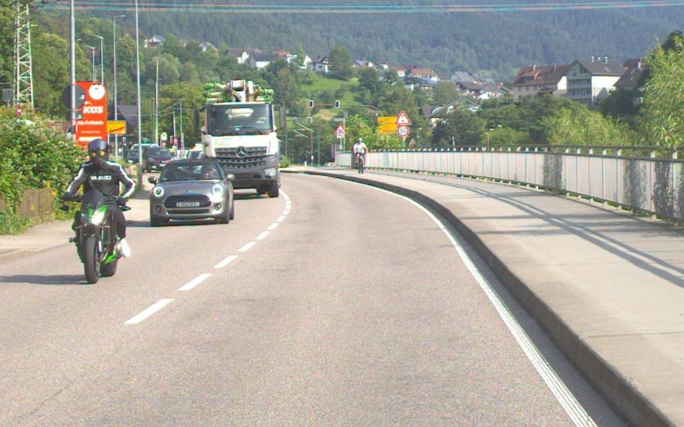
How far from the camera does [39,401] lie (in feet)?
40.7

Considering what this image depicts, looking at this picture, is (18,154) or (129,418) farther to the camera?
(18,154)

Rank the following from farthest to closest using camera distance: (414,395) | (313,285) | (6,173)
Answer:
(6,173), (313,285), (414,395)

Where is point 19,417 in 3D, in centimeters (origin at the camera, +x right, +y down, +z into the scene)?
(-183, 115, 1170)

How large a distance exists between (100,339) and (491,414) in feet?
18.4

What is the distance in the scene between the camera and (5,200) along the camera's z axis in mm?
38999

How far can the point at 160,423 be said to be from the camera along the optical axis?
1146 cm

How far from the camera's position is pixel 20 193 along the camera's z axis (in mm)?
38883

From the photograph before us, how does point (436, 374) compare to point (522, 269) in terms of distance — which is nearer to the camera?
point (436, 374)

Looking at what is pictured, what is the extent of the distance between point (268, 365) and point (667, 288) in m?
5.31

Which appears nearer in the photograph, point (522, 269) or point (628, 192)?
point (522, 269)

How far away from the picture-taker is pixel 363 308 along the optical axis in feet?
63.4

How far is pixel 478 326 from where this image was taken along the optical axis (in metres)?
17.3

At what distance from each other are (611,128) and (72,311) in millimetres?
30816

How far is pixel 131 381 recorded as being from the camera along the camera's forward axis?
13.6 metres

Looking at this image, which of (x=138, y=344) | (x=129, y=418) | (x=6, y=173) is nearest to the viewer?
(x=129, y=418)

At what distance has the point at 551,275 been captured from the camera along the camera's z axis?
68.0 feet

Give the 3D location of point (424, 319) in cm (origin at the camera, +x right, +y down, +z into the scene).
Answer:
(74, 93, 1817)

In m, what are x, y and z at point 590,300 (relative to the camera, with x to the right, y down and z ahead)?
(2.11, 0.73, 17.36)

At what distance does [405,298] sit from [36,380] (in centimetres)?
732

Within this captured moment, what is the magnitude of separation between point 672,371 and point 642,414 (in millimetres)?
669

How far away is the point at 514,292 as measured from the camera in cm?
2093

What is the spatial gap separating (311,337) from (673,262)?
6547mm
